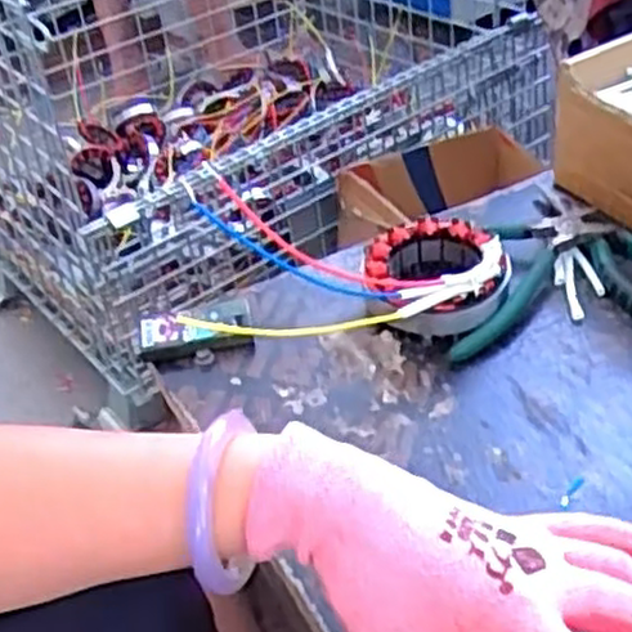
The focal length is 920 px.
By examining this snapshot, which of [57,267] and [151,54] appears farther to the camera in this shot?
[151,54]

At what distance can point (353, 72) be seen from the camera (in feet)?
6.09

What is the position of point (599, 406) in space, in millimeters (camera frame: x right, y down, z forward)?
(151, 48, 487)

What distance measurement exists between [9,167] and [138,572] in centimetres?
105.6

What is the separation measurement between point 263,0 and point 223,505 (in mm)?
1668

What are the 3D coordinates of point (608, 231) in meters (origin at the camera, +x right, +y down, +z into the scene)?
(0.183, -0.053, 0.571)

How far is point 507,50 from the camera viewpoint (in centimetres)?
136.0

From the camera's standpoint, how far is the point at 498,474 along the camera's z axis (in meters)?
0.46

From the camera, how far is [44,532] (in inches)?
13.81

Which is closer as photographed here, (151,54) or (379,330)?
(379,330)

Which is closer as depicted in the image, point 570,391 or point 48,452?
point 48,452

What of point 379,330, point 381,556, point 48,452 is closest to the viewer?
point 381,556

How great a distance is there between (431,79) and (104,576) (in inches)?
42.61

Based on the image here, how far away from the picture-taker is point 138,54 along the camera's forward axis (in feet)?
5.96

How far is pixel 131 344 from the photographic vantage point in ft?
3.91

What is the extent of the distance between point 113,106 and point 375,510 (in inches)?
58.60

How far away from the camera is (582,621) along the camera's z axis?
32.3 cm

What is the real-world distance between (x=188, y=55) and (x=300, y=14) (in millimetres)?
244

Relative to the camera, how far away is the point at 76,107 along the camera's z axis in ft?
5.47

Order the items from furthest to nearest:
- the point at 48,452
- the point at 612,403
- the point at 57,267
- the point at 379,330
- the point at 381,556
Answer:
the point at 57,267 → the point at 379,330 → the point at 612,403 → the point at 48,452 → the point at 381,556

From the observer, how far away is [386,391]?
50.9cm

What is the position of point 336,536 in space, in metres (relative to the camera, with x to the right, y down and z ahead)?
(0.007, 0.079, 0.327)

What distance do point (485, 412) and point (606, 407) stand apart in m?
0.06
